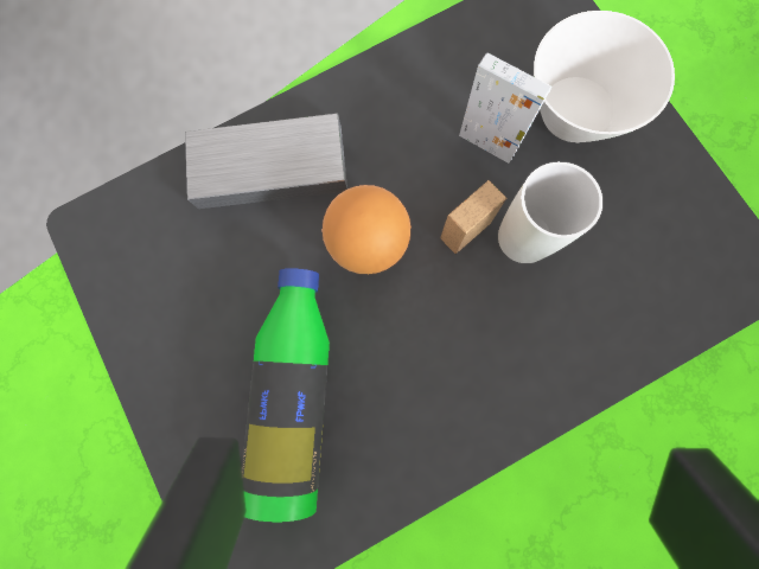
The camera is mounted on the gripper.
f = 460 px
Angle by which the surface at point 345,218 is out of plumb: 67 degrees
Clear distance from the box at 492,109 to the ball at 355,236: 8.8 centimeters
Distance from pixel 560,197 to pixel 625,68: 13.5 centimeters
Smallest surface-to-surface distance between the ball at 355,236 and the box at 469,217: 2.6 centimeters
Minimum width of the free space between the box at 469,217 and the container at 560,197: 0.5 centimeters
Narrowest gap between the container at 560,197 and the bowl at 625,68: 4.6 centimeters
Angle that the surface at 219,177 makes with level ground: 0 degrees
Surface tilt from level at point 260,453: 21 degrees
